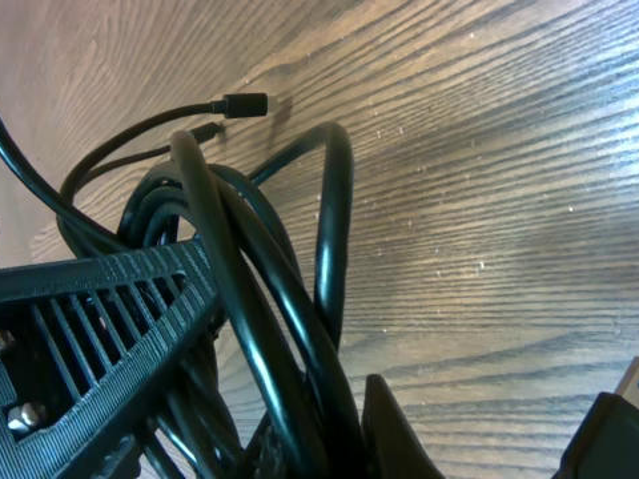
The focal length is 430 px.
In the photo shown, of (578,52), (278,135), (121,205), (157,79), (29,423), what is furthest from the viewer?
(121,205)

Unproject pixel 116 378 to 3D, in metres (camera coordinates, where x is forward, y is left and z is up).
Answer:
(0.114, 0.052, -0.036)

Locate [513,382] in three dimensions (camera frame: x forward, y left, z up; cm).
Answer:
(18.0, -8.4, -6.2)

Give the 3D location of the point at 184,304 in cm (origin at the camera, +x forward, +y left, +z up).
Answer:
(12.4, 3.8, -1.8)

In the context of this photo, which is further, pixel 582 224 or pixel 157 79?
pixel 157 79

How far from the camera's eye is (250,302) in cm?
7.6

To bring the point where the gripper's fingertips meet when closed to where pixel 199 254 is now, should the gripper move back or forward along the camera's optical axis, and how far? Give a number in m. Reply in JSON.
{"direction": "forward", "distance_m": 0.036}

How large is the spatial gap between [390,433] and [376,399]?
1.2cm

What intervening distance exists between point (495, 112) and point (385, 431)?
13.8 cm

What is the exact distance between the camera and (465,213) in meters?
0.181

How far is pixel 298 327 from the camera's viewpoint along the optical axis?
80 millimetres

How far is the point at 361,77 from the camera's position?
205mm

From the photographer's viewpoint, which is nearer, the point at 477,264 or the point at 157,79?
the point at 477,264

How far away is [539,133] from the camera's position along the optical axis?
0.502 feet

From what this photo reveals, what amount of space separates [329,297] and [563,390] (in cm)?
13.4

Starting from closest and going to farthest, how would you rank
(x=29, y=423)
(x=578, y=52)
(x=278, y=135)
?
(x=29, y=423) → (x=578, y=52) → (x=278, y=135)

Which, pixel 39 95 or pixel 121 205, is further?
pixel 39 95

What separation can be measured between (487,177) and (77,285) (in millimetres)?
147

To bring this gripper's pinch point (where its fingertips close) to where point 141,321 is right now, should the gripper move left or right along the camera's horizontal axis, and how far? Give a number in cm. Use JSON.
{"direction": "left", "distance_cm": 5.6}

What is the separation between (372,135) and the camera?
20.7 cm

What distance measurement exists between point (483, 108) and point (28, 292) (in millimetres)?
163

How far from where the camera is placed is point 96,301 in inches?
4.83

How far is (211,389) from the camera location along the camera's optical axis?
130 millimetres

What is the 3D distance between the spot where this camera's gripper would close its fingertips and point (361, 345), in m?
0.149

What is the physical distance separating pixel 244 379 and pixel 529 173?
26.3cm

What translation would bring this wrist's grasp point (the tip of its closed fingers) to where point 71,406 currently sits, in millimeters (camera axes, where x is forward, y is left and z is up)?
(20, 70, -8)

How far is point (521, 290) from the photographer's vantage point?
6.69 inches
